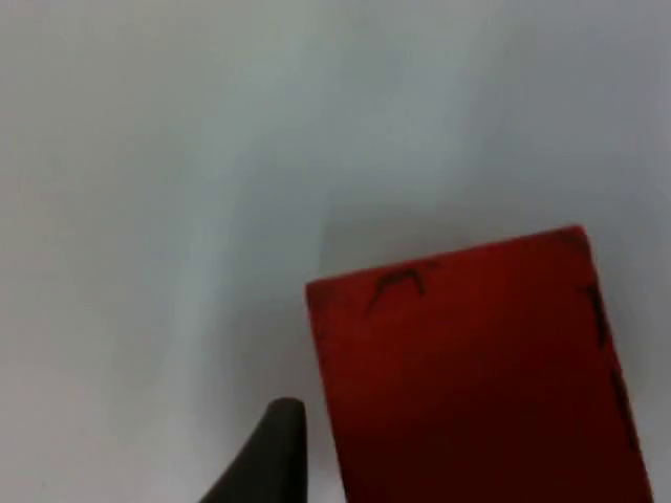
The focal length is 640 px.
the surface at (590, 50) to the surface at (415, 397) depth separation: 6 cm.
depth separation the red block near (472, 378) to the surface at (291, 171): 6 cm.
Distance (the surface at (291, 171), the red block near (472, 378)): 8 cm.
farther from viewpoint the surface at (531, 259) vs the surface at (19, 355): The surface at (19, 355).
